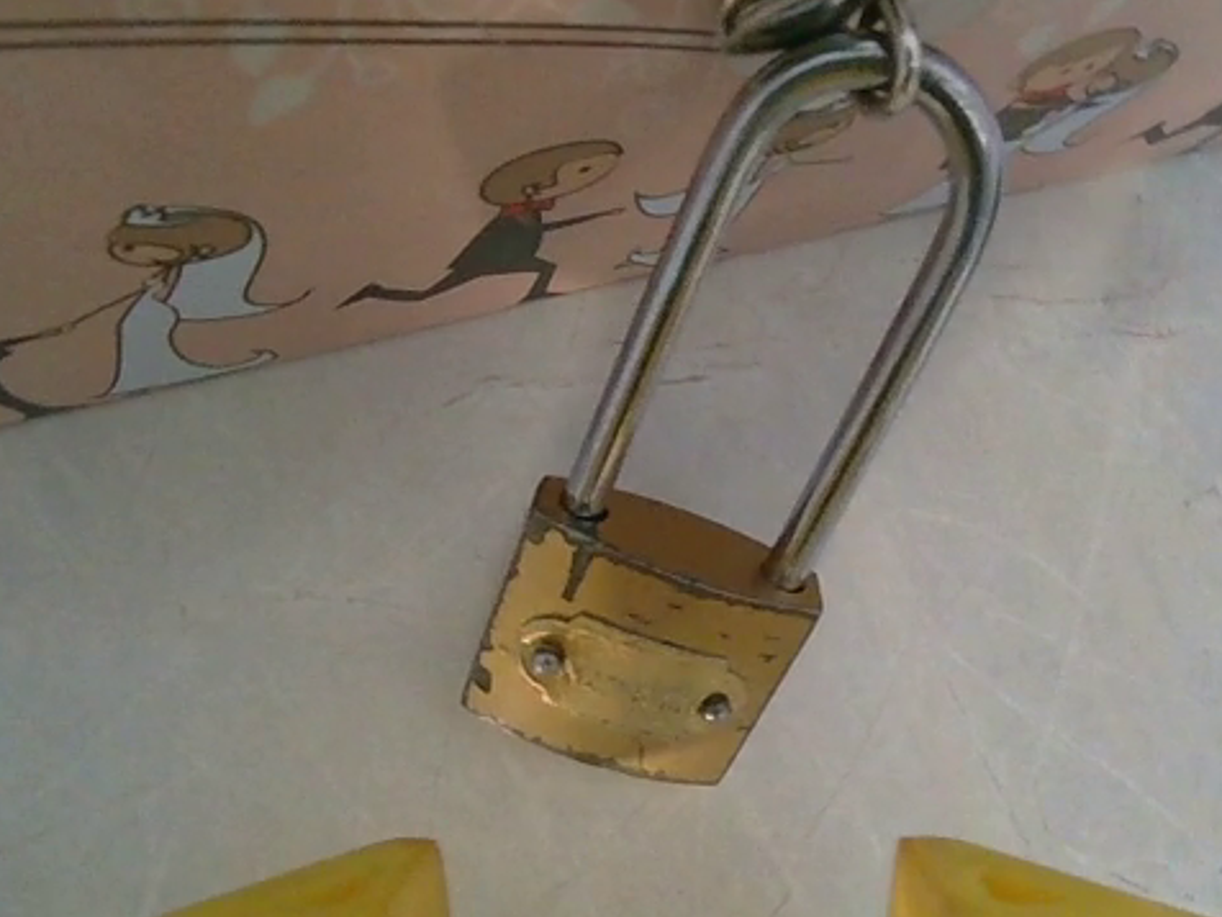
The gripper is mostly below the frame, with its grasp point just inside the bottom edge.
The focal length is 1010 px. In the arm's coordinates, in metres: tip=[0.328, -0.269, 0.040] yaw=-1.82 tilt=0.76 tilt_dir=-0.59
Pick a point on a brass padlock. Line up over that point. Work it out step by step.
Brass padlock: pixel (643, 638)
Going straight down, the gripper lands at: (613, 877)
Gap right in the picture ≈ -0.003 m
Gap up in the picture ≈ 0.024 m
Picture right, in the arm's axes = (cos(yaw), sin(yaw)) = (cos(-1.82), sin(-1.82)) = (-0.247, -0.969)
Picture up, in the arm's axes = (-sin(yaw), cos(yaw)) = (0.969, -0.247)
Move = gap right × picture right + gap up × picture up = -0.003 × (-0.247, -0.969) + 0.024 × (0.969, -0.247) = (0.024, -0.003) m
Target = tip + move = (0.328, -0.269) + (0.024, -0.003) = (0.352, -0.272) m
Distance to move = √(0.024² + (-0.003)²) = 0.024 m
Lined up before the move (within 0.02 m)? 0.024 ≥ 0.02, so no
